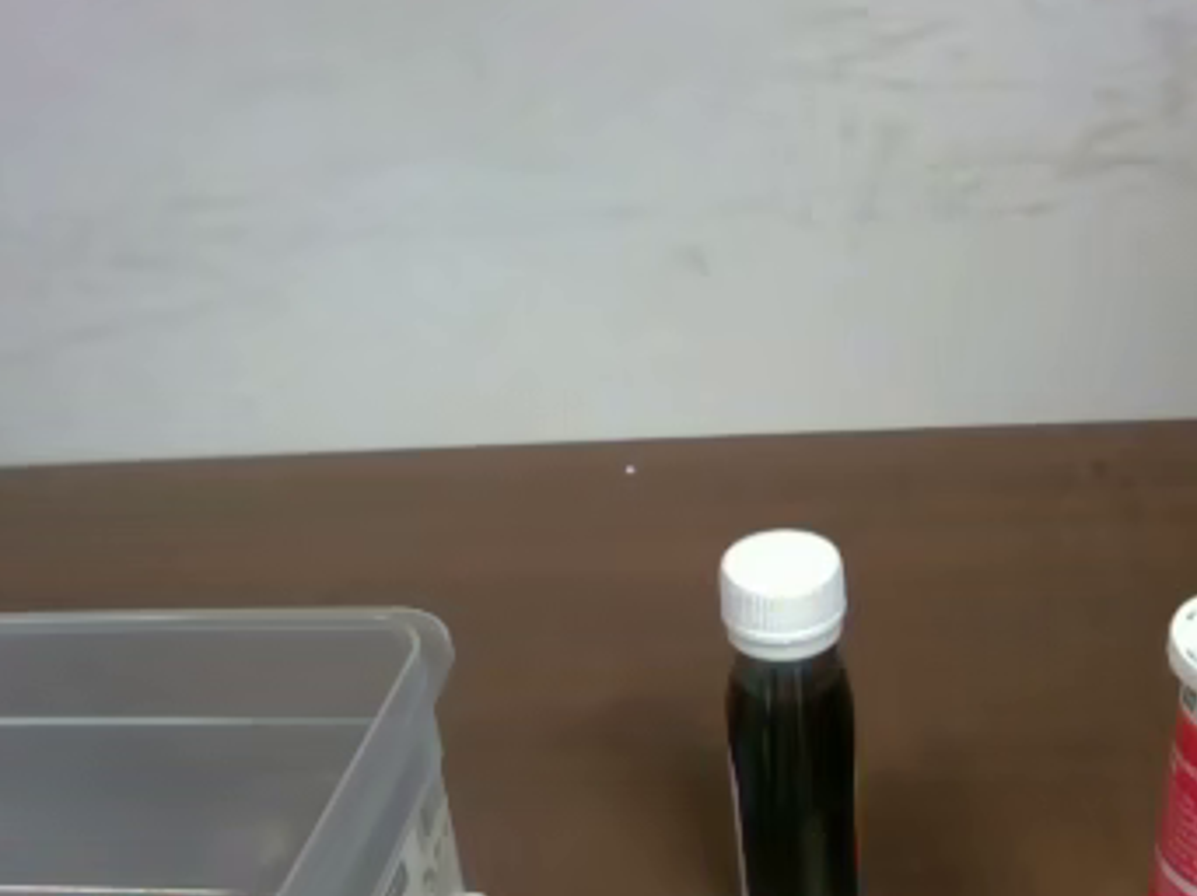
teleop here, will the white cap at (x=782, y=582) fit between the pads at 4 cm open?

Yes

